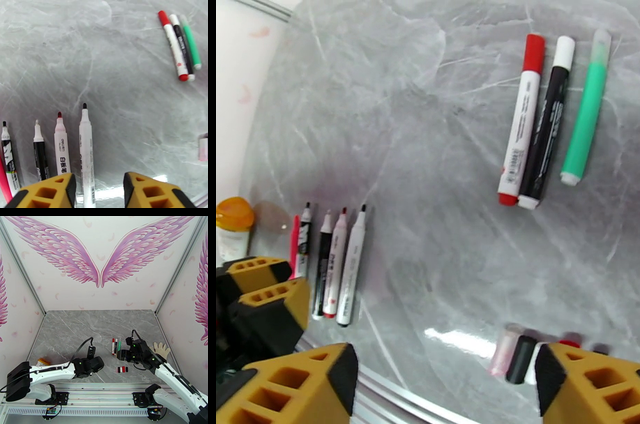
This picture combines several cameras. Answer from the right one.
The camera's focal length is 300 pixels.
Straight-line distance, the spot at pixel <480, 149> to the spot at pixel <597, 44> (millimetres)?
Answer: 138 millimetres
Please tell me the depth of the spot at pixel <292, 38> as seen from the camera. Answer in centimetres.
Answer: 54.0 centimetres
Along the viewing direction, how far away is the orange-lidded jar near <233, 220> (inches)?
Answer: 17.9 inches
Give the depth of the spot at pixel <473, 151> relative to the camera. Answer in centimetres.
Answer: 24.2 centimetres
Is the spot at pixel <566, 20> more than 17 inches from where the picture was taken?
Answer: no
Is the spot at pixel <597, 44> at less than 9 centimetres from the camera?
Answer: no
